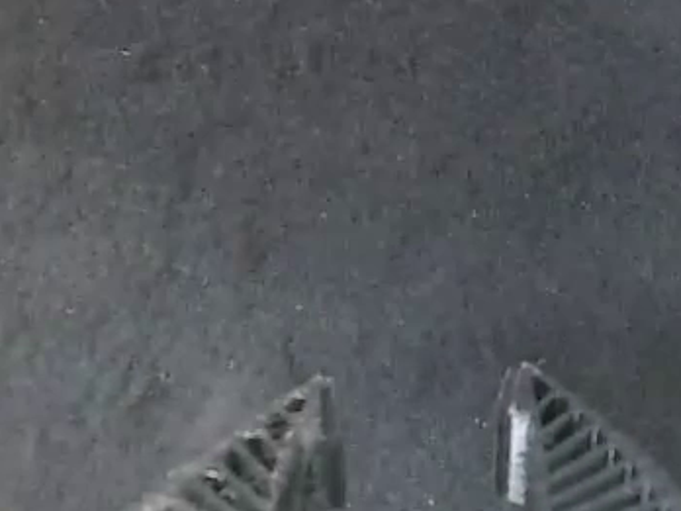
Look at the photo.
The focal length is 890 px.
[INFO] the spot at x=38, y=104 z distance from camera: 19.3 cm
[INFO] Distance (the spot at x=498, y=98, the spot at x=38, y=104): 9.6 cm
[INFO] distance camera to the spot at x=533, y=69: 18.4 cm
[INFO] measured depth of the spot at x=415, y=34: 18.7 cm
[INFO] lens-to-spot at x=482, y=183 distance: 18.1 cm
